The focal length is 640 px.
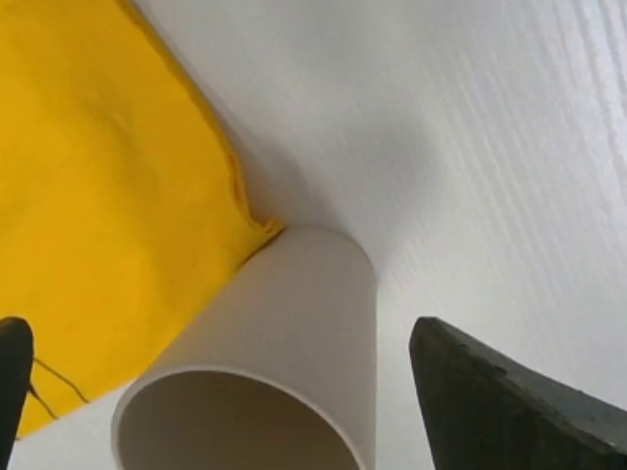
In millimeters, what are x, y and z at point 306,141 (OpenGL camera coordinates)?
(-4, 41, -284)

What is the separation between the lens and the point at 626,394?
1.009 feet

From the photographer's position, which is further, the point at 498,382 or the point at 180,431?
the point at 180,431

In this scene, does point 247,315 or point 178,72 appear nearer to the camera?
point 247,315

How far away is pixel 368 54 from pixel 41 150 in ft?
0.55

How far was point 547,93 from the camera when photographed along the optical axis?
0.849 feet

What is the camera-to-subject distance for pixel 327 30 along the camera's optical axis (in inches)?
10.35

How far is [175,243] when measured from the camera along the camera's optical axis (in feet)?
1.04

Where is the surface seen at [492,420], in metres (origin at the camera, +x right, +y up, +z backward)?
(0.029, -0.030, -0.109)

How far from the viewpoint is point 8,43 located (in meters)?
0.29

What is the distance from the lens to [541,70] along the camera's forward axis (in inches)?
10.06

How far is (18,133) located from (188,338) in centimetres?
17.0

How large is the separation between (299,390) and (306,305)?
5.0 cm

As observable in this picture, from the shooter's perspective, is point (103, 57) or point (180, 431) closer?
point (180, 431)

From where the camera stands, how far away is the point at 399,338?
0.32 meters

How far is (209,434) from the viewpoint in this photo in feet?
0.78

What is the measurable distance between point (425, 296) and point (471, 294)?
20 millimetres

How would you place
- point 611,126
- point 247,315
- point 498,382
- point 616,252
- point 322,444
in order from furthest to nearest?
point 616,252 > point 611,126 > point 322,444 > point 247,315 > point 498,382

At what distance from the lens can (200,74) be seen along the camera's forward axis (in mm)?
280

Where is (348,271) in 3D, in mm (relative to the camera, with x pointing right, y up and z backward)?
(14, -15, -271)

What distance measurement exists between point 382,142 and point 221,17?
3.42 inches

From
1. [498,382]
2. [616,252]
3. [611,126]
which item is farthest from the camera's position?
[616,252]

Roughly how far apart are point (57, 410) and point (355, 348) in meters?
0.25
